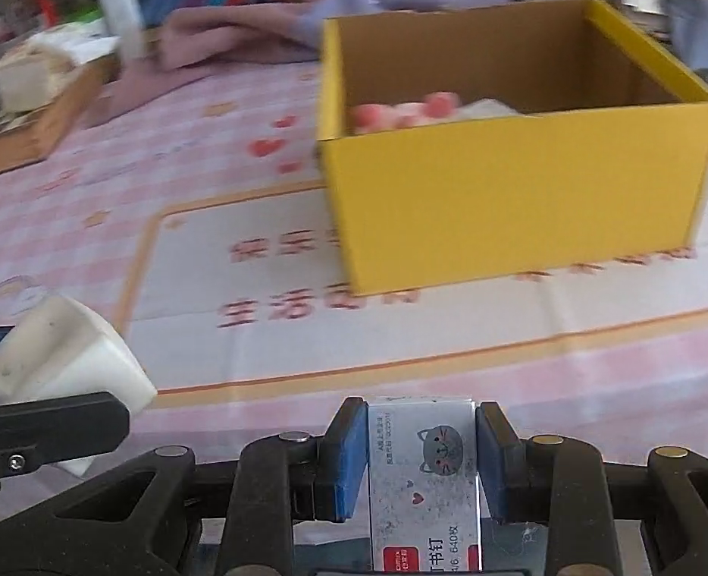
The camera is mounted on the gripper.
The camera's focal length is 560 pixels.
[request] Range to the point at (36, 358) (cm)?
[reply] Around 15.5 centimeters
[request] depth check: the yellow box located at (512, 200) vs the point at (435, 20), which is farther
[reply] The point at (435, 20)
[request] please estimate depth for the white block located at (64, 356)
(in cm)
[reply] Around 14.7 centimeters
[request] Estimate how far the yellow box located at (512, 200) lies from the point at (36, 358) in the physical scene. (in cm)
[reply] Around 26.4 centimeters
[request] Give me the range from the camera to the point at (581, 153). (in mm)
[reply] Around 298 millimeters
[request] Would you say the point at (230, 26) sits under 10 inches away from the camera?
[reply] No
